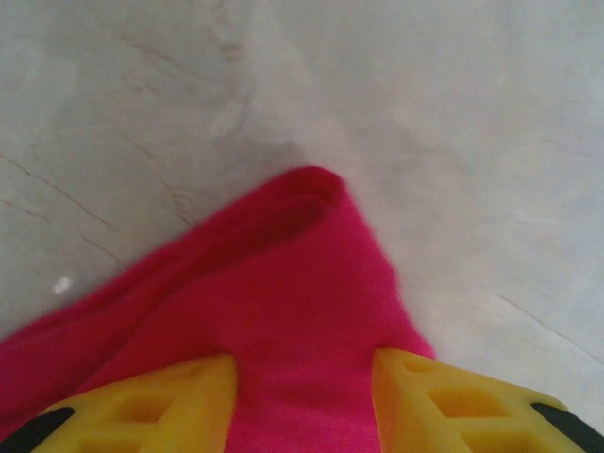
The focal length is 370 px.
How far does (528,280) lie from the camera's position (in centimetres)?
11.9

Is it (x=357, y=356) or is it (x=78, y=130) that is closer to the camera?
(x=78, y=130)

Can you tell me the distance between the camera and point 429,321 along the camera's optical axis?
11.1cm

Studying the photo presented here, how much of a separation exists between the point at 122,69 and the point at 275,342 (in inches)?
2.55

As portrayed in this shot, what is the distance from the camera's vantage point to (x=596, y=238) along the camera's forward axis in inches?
4.75

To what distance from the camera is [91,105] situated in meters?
0.060

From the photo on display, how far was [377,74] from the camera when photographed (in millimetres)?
73

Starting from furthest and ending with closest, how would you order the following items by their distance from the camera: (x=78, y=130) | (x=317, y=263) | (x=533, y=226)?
(x=533, y=226) → (x=317, y=263) → (x=78, y=130)

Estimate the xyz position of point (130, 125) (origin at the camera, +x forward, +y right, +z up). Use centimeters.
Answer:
(6.3, -2.8, 1.8)

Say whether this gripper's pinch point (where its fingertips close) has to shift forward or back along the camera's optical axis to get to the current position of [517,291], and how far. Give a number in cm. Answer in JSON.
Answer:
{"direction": "forward", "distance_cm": 2.7}

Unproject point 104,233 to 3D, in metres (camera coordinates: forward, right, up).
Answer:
(0.070, -0.036, -0.001)

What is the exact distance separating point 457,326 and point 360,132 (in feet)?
0.246

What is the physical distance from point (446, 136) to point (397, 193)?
0.056 feet

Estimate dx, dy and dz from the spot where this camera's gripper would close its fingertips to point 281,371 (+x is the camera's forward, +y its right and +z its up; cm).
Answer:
(0.0, -0.5, -0.1)

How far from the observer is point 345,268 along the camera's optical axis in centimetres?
8.6

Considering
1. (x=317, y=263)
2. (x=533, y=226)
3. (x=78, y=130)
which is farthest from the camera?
(x=533, y=226)

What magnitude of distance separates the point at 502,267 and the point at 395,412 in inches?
2.50

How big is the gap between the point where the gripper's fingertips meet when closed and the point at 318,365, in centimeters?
0.6

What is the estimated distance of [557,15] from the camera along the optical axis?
0.263 ft

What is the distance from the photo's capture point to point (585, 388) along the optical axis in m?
0.168

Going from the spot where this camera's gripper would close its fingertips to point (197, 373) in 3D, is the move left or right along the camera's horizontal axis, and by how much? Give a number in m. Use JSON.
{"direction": "left", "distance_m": 0.021}

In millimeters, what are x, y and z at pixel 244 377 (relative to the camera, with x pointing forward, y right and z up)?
(91, -13, -37)

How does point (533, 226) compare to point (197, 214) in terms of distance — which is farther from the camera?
point (533, 226)

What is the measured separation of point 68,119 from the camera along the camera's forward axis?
6.0cm

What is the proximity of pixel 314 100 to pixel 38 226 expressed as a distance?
0.183ft

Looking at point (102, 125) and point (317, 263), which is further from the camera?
point (317, 263)

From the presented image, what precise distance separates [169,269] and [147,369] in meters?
0.023
